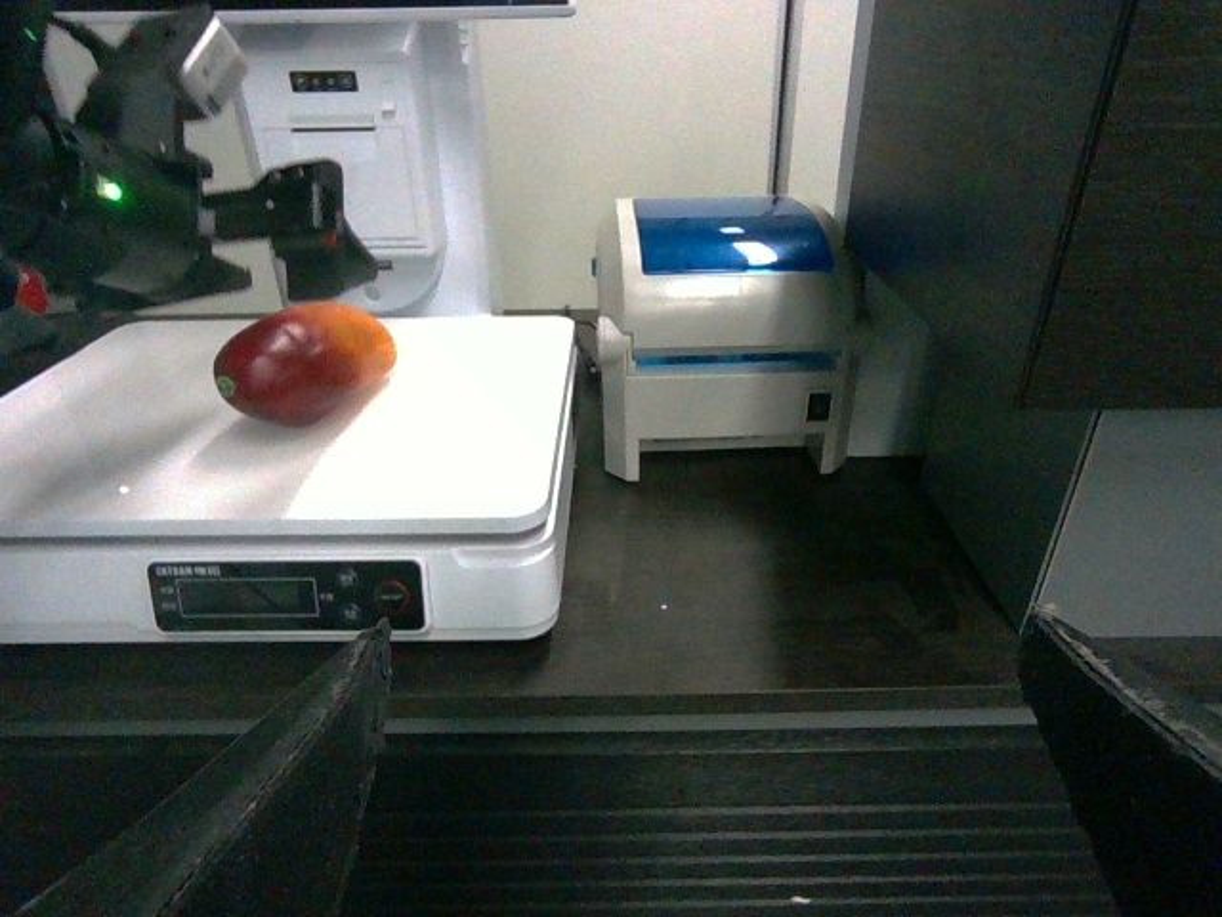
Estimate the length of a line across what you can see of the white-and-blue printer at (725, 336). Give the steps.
True size ≈ 16.6 cm
Opposite edges: (598, 340), (851, 334)
Size in the image = sqrt((851 - 598)^2 + (340 - 334)^2) = 253 px
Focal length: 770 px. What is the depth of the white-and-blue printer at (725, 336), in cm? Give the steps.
Depth = focal length * true size / size in the image = 770 * 16.6 / 253 = 50.5 cm
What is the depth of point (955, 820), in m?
0.433
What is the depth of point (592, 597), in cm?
44.4
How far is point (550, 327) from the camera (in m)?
0.577
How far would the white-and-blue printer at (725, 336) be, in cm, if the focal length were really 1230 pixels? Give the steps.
Depth = focal length * true size / size in the image = 1230 * 16.6 / 253 = 80.7 cm
